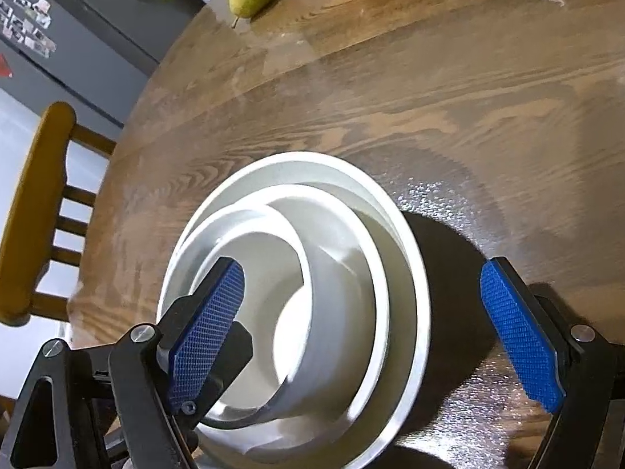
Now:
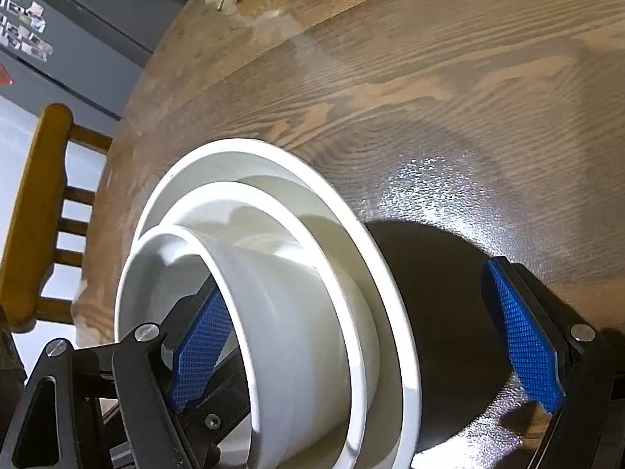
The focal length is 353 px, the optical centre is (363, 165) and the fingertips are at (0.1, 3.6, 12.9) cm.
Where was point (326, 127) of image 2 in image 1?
[342, 150]
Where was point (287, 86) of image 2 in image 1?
[304, 109]
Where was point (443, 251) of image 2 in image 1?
[444, 261]
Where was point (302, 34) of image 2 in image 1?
[318, 61]
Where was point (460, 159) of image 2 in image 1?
[462, 184]
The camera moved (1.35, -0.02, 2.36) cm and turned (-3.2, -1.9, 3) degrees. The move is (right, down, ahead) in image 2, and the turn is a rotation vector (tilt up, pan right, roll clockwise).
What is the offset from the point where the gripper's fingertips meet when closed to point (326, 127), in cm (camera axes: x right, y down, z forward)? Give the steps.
Match in image 1: (342, 150)
Lens distortion: small
Corrected for the turn = (342, 150) rotated by (3.2, 1.9, -3) degrees = (352, 131)
Shift in x = 352 - 326 = 26 px
Pixels from centre = 352 - 363 = -11 px
Depth = (focal length * move right - pixels from centre * move ahead) / shift = (353 * 1.35 - (-11) * 2.36) / 26 = (476.55 - (-25.96)) / 26 = 502.51 / 26 = 19.3 cm
Right of the camera = (x - centre x) * depth / focal length = (326 - 363) * 19.3 / 353 = -2.0 cm
Down from the camera = (y - centre y) * depth / focal length = (127 - 165) * 19.3 / 353 = -2.1 cm
Offset = (right, down, depth) - fingertips = (-2.0, -2.1, 19.3) - (0.1, 3.6, 12.9) = (-2.1, -5.7, 6.4) cm
Between the fingers? no
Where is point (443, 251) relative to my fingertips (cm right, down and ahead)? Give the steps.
Match in image 1: (444, 261)
Lens distortion: too large to triangulate
Estimated depth: about 13.2 cm
Right of the camera = (x - centre x) * depth / focal length = (443 - 363) * 13.2 / 353 = 3.0 cm
Down from the camera = (y - centre y) * depth / focal length = (251 - 165) * 13.2 / 353 = 3.2 cm
Offset = (right, down, depth) - fingertips = (3.0, 3.2, 13.2) - (0.1, 3.6, 12.9) = (2.9, -0.4, 0.3) cm
Between the fingers? maybe
